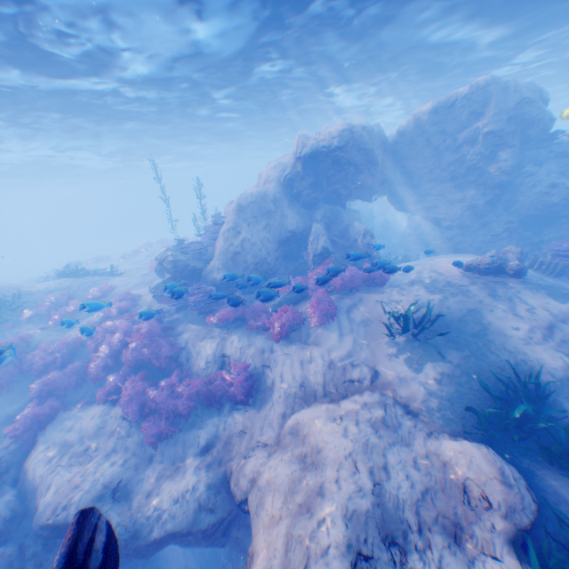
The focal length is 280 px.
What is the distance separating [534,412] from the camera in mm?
6348

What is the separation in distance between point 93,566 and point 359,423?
5206mm

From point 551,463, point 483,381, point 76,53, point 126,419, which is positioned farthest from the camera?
point 76,53

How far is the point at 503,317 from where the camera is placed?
8.35 m

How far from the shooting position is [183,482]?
7.57 m

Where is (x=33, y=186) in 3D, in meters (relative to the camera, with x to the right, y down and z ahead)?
(-44.64, -17.46, 50.56)

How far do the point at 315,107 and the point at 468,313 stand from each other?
77.1 ft

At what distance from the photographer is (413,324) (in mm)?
8648

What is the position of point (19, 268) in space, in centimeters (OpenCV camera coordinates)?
(-4256, -264, 4562)

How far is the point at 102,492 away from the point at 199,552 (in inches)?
241

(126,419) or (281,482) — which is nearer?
(281,482)

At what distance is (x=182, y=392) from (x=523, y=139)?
19.4 meters

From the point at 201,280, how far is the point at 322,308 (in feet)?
22.1

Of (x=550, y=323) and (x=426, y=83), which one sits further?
(x=426, y=83)

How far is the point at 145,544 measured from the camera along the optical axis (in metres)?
6.80

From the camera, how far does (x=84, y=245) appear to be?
6812 cm

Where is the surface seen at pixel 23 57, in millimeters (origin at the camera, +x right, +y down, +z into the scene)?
(-10827, -9425, 11805)

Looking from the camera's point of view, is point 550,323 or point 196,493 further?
point 550,323

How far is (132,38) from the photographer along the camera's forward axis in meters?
11.6

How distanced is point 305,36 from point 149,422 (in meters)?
17.3

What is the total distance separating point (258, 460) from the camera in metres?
7.02

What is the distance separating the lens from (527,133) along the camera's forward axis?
14055 millimetres

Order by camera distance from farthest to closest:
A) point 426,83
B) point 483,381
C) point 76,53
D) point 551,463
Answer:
point 426,83, point 76,53, point 483,381, point 551,463
